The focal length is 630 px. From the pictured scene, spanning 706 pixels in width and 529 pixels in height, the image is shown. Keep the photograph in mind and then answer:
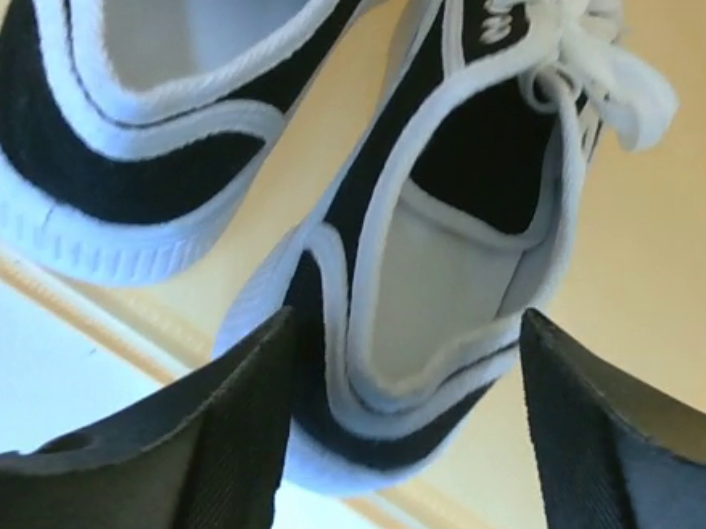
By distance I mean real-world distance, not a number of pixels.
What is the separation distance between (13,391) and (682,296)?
324mm

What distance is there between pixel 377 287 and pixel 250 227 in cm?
8.7

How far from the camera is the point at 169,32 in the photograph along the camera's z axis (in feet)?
0.630

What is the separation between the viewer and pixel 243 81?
14.9 cm

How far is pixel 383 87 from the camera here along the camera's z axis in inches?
9.55

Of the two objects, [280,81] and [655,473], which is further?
[280,81]

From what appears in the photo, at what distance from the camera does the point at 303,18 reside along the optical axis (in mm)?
156

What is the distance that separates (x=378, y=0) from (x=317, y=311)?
0.151 meters

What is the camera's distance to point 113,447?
7.6 cm

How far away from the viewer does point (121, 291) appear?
7.71 inches

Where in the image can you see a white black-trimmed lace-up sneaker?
(467, 169)

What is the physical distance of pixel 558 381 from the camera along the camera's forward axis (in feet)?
0.349

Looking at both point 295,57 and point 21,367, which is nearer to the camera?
point 295,57

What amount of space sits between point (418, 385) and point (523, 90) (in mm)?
95

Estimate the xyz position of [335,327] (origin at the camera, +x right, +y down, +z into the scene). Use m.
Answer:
(-0.004, 0.013, 0.137)

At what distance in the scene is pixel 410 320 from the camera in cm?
15.4

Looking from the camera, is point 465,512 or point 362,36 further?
point 362,36

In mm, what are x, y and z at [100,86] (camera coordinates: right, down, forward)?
(-49, -35, 127)
